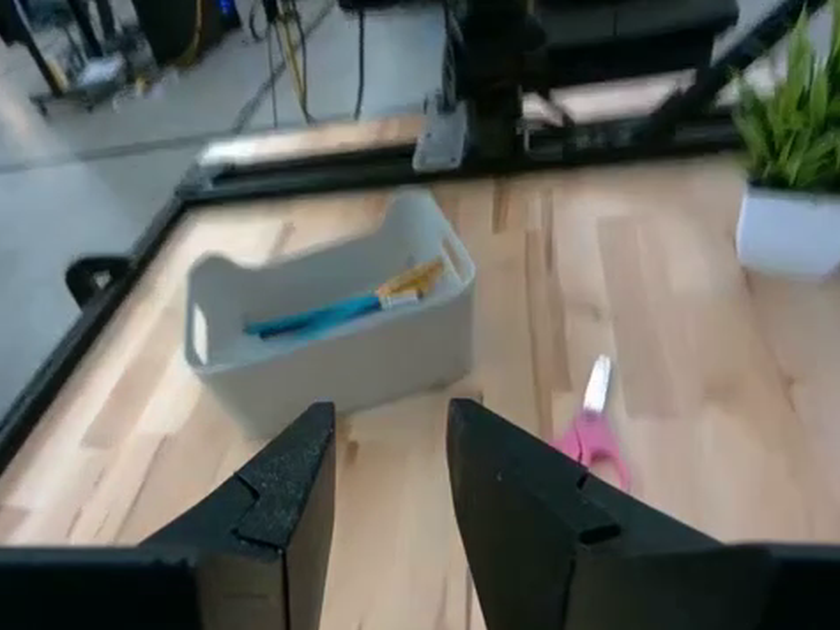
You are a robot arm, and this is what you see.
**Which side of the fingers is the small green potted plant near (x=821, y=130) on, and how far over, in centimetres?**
27.0 centimetres to the right

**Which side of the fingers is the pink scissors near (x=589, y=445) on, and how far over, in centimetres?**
13.7 centimetres to the right

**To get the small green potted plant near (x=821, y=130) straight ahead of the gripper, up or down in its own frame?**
up

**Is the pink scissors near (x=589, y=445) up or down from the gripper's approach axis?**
down

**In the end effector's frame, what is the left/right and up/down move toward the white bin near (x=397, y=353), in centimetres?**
2.5 centimetres to the right, then 8.9 centimetres down

